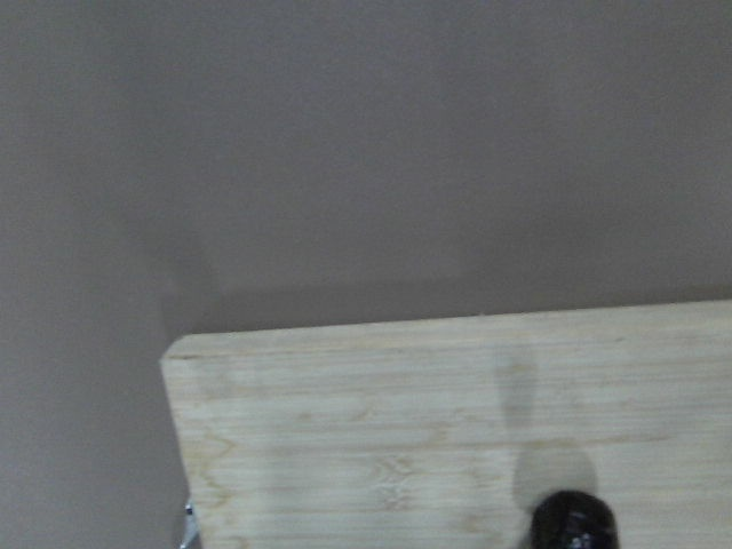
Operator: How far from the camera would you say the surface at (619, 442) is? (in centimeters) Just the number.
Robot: 16.6
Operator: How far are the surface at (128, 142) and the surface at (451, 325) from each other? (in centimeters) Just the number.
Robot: 11.7
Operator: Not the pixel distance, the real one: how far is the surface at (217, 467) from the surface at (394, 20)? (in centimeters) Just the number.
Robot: 15.3
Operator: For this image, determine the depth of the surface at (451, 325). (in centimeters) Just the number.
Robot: 16.7
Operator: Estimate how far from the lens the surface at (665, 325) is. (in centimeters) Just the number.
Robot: 15.6
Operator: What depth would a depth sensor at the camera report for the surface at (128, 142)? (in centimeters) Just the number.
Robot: 16.6
